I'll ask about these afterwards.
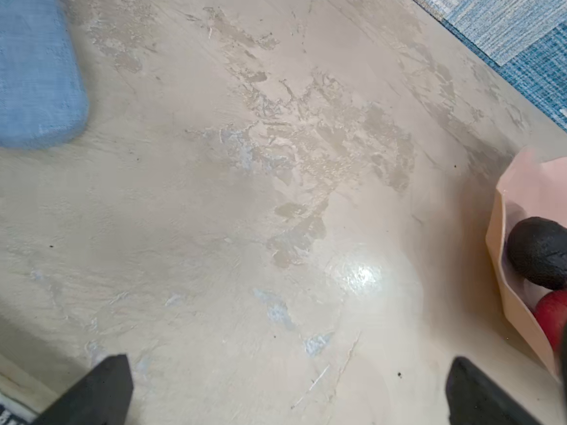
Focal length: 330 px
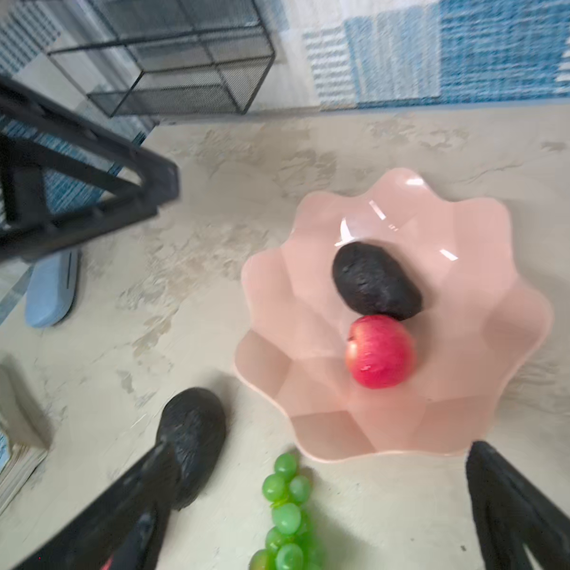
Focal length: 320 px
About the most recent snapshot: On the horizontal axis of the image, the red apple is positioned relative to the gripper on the right.
